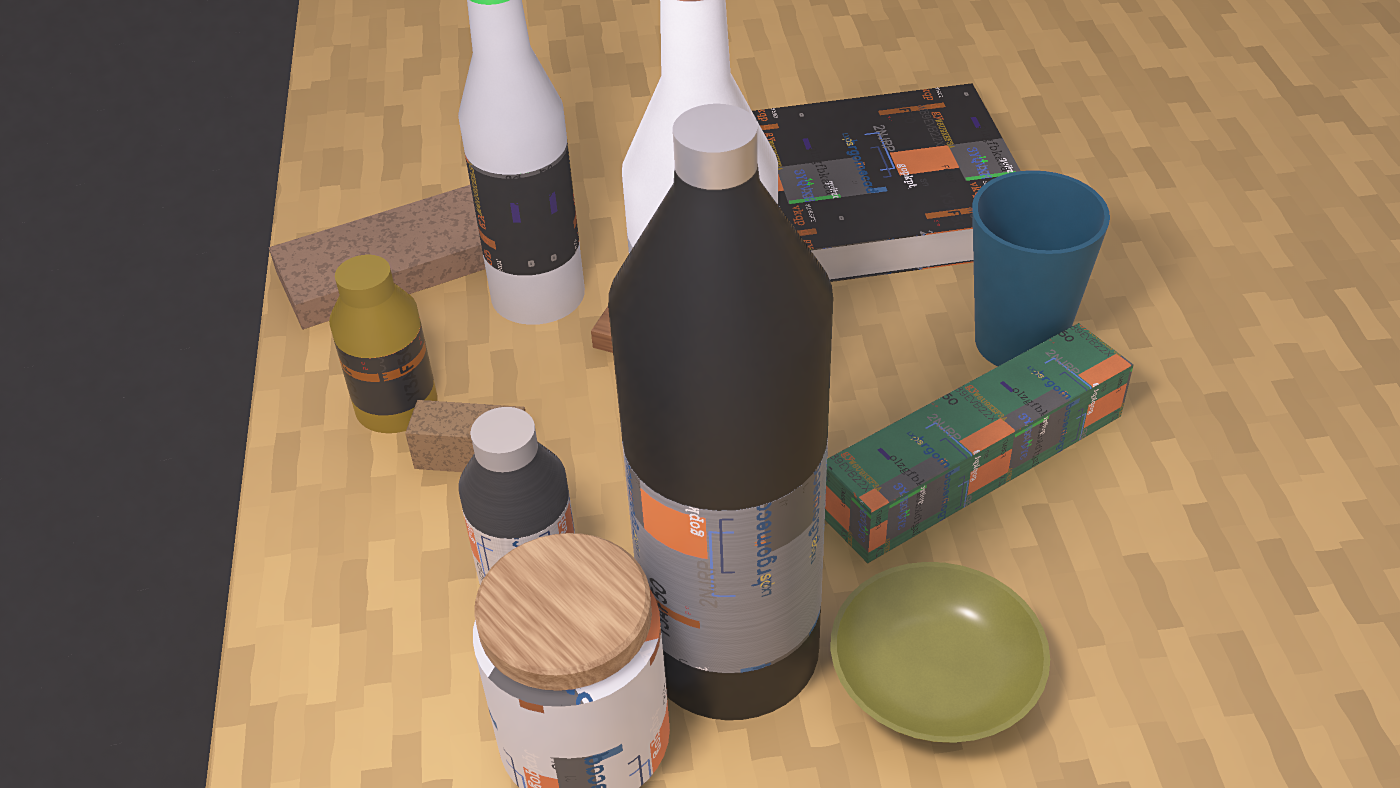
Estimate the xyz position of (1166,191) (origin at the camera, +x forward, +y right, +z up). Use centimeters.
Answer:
(98.3, 31.5, 13.7)

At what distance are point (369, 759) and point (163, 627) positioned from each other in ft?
3.195

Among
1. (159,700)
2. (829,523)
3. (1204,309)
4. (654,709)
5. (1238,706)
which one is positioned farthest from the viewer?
(159,700)

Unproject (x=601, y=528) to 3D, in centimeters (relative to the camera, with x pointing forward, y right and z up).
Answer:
(79.0, -5.3, -7.3)

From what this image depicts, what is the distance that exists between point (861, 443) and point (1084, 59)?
1.572 feet

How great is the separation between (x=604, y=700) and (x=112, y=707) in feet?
3.512

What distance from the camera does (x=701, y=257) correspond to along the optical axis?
526 millimetres

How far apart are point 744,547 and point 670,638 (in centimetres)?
8.4

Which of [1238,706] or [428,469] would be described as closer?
[1238,706]

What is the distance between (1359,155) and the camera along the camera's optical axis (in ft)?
3.294

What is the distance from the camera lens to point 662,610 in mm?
660

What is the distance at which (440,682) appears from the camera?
723mm

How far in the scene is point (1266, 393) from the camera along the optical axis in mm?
845

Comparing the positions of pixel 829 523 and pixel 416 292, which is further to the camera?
pixel 416 292

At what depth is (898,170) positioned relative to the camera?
3.155ft

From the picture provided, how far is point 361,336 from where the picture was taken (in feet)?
2.612

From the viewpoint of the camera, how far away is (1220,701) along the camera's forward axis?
0.700m
